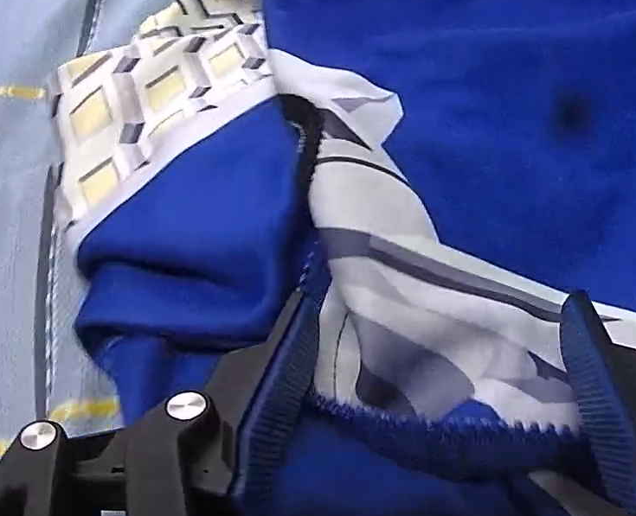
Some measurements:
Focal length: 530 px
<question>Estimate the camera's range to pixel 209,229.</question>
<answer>about 134 millimeters</answer>
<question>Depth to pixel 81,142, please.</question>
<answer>about 172 millimeters</answer>
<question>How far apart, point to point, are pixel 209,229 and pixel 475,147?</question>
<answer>about 72 millimeters</answer>
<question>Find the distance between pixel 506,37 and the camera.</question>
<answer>about 145 millimeters</answer>
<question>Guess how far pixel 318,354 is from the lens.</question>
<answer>about 121 millimeters</answer>
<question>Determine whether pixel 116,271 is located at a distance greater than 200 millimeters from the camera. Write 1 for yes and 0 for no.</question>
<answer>0</answer>
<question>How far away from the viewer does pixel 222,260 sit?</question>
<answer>about 132 millimeters</answer>
